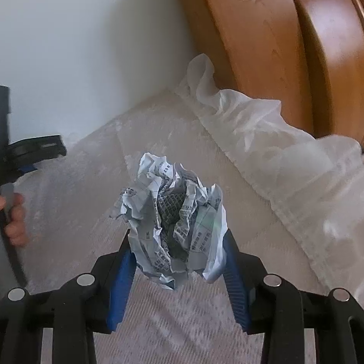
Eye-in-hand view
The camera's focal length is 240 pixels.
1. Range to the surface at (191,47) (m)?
about 0.335 metres
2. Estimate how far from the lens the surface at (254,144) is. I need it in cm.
about 22.9 centimetres
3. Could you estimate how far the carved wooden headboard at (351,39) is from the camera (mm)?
about 264 millimetres
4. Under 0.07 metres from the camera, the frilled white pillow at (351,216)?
no
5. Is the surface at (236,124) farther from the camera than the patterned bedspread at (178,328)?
yes
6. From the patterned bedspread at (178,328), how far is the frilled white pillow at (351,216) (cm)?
about 15.9 centimetres
